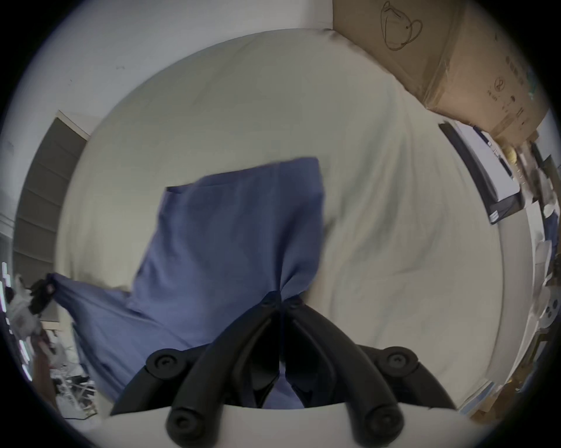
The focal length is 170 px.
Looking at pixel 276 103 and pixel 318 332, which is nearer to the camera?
pixel 318 332

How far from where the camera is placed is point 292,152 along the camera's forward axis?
14.5cm

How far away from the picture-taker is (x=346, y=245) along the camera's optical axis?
119 millimetres

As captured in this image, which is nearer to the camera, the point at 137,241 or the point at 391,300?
the point at 391,300

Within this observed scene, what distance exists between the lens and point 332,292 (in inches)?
4.41

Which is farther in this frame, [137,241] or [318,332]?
[137,241]

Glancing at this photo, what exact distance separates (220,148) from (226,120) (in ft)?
0.16

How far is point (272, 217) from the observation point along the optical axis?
0.416 feet

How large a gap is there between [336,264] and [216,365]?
10.0 cm

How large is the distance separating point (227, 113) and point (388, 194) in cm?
20.5

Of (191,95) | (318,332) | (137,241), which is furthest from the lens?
(191,95)

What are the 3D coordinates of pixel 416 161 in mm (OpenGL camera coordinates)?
(144, 66, -128)

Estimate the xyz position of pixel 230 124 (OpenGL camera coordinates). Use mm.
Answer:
(-58, 117, -167)

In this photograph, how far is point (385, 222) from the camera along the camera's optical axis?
0.12 meters

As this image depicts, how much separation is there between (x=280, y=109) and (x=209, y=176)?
11.3 centimetres

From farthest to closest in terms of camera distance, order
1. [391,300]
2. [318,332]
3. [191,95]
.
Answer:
[191,95], [391,300], [318,332]

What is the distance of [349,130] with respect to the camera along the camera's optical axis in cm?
14.5

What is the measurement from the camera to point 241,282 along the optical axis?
120 millimetres

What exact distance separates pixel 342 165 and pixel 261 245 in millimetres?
98

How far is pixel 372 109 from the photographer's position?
0.15 meters

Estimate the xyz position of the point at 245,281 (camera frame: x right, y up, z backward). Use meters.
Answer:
(-0.026, -0.043, -0.120)

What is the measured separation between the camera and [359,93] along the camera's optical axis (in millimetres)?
162
